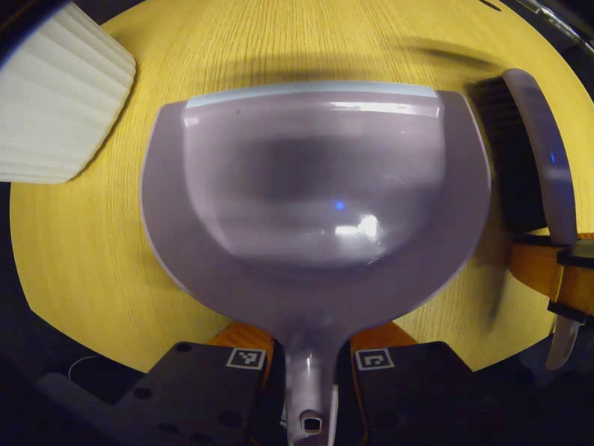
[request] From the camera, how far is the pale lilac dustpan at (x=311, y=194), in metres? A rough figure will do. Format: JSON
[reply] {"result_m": 0.12}
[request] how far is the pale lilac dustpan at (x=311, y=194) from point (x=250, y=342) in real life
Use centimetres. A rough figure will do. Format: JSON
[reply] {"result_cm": 9}
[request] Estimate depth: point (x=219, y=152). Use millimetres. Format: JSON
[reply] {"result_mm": 127}
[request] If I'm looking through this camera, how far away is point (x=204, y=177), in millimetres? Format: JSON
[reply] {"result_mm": 131}
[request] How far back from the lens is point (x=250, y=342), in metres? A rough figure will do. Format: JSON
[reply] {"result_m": 0.09}
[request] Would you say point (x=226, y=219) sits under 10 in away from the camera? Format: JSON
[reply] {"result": true}
